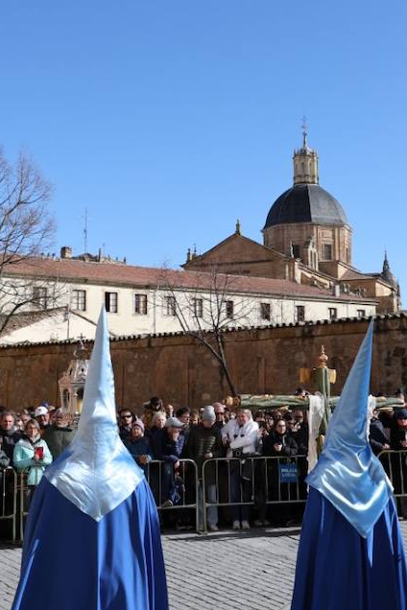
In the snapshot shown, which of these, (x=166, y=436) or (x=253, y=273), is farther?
(x=253, y=273)

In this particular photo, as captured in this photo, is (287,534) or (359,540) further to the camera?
(287,534)

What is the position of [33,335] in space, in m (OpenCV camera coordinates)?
(-8.65, 1.49, 49.32)

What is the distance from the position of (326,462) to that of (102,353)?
1.56m

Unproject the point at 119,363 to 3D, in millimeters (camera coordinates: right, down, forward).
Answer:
(-2920, 2014, 33857)

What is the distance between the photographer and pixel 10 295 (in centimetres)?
4564

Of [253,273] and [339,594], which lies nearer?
[339,594]

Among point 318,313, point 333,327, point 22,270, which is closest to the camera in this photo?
point 333,327

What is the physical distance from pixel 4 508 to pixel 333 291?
58.6 m

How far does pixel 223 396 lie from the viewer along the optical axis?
3046 centimetres

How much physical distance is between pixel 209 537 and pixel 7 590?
11.8 feet

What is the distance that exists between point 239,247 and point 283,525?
59.6m

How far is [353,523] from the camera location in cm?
540

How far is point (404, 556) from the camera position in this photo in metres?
5.45

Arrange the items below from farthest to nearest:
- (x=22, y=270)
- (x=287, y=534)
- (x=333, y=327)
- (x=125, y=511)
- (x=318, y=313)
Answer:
(x=318, y=313) > (x=22, y=270) > (x=333, y=327) > (x=287, y=534) > (x=125, y=511)

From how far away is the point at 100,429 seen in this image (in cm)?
486

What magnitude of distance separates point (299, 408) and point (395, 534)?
16.0m

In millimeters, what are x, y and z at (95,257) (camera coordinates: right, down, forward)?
(-7917, -3547, 70348)

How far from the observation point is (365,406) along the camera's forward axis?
5602mm

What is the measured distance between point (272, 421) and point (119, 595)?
9550 mm

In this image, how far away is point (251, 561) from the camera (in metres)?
10.7

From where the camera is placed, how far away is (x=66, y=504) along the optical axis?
187 inches

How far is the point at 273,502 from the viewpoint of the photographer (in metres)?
13.5
